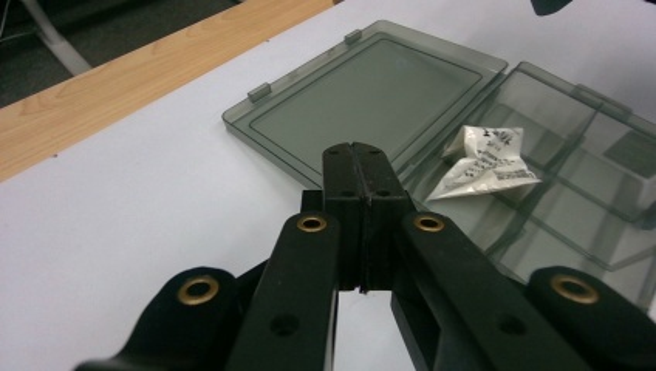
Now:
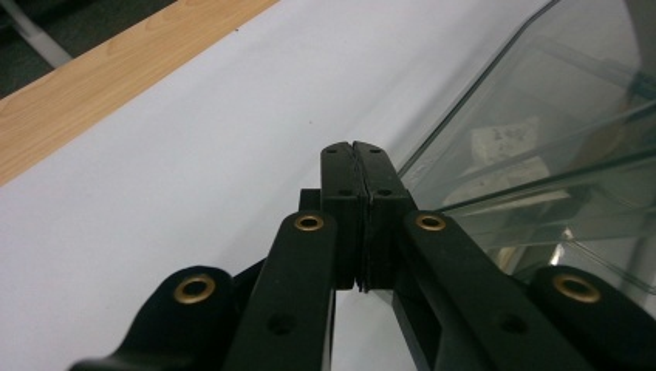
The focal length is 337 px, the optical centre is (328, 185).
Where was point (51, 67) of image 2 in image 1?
[70, 74]
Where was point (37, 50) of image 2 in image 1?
[58, 57]
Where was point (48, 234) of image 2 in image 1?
[100, 192]
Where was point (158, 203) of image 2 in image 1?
[196, 174]
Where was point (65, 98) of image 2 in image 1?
[114, 86]
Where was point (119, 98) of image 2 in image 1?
[161, 89]
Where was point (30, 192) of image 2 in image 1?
[85, 157]
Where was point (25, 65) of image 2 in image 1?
[44, 70]
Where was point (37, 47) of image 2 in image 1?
[59, 54]
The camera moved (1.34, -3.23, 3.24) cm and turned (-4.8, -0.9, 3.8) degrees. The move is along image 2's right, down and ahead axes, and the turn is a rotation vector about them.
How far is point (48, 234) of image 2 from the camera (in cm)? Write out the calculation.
Match in image 1: (100, 192)
Lens distortion: small
Without the rotation = (100, 192) rotated by (4.8, 0.9, -3.8) degrees = (108, 179)
Disparity in x = 108 - 48 = 60 px
Pixels from centre = 108 - 328 = -220 px
Depth = (focal length * move right - pixels from centre * move ahead) / disparity = (337 * 1.34 - (-220) * 3.24) / 60 = (451.58 - (-712.8)) / 60 = 1164.38 / 60 = 19.4 cm
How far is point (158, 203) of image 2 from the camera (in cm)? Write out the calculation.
Match in image 1: (196, 174)
Lens distortion: small
Without the rotation = (196, 174) rotated by (4.8, 0.9, -3.8) degrees = (200, 154)
Disparity in y = 154 - 203 = -49 px
Pixels from centre = 154 - 185 = -31 px
Depth = (focal length * move down - pixels from centre * move ahead) / disparity = (337 * (-3.23) - (-31) * 3.24) / (-49) = (-1088.51 - (-100.44)) / (-49) = -988.07 / (-49) = 20.2 cm
